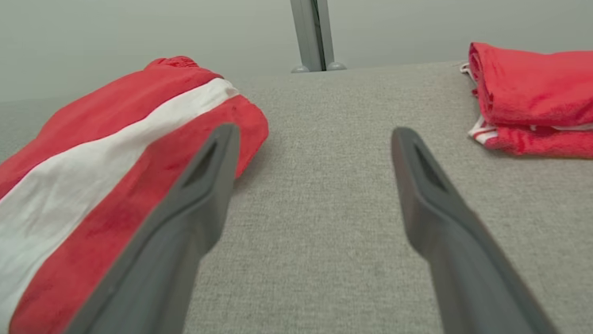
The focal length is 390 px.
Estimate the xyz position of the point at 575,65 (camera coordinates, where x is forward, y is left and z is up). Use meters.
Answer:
(0.287, -0.221, 0.079)

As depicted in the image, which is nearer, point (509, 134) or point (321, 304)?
point (321, 304)

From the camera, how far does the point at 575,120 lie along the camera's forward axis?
247mm

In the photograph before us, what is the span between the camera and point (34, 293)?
7.45 inches

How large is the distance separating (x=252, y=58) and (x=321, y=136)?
482 mm

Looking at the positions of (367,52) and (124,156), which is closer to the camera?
(124,156)

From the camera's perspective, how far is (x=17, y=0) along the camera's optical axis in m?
0.76

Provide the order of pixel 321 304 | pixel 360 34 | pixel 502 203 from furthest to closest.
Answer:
pixel 360 34 → pixel 502 203 → pixel 321 304

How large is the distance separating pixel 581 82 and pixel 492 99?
7.0 centimetres

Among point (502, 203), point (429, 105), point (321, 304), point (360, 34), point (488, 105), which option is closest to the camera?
point (321, 304)

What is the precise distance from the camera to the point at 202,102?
0.26 metres

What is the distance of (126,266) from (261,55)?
712 mm

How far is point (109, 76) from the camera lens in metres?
0.83

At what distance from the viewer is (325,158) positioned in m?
0.29

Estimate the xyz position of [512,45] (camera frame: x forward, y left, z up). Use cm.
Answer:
(64.5, -38.1, 21.3)

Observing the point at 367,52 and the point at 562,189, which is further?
the point at 367,52

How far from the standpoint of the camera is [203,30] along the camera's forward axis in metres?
0.73

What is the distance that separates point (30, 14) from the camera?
0.77 meters

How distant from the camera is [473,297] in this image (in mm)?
66

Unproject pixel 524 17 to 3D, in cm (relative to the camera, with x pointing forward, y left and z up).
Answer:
(61.1, -38.6, 25.1)

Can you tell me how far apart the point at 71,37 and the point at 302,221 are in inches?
30.56

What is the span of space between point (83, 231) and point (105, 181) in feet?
0.09

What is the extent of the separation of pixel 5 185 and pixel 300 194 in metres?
0.16
